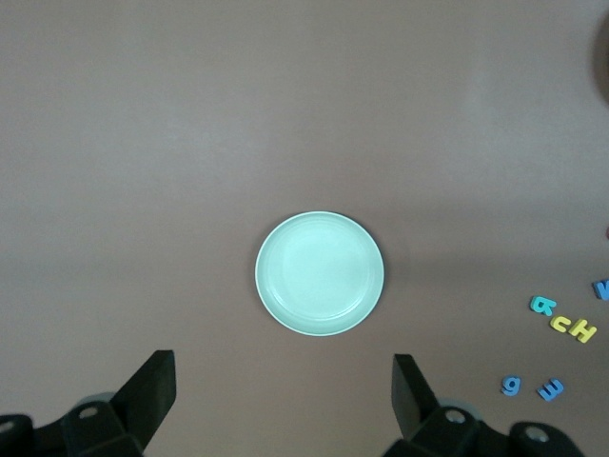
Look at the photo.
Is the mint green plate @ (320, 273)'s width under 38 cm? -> Yes
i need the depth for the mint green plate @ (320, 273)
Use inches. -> About 23.4 in
